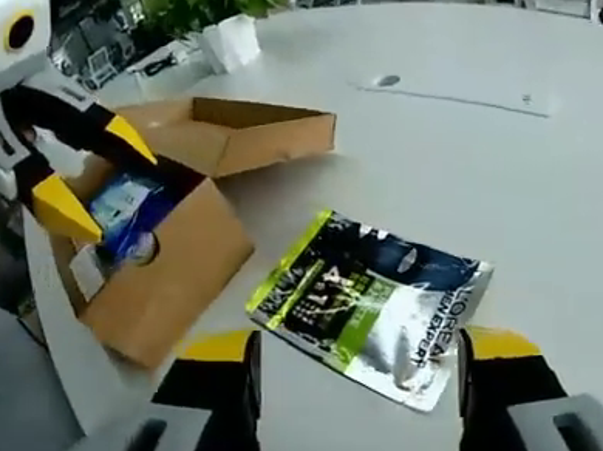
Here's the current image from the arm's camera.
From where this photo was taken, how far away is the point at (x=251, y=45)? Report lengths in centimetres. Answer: 71.3
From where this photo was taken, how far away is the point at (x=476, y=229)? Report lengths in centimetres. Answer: 24.0
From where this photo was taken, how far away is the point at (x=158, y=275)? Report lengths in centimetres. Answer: 23.0
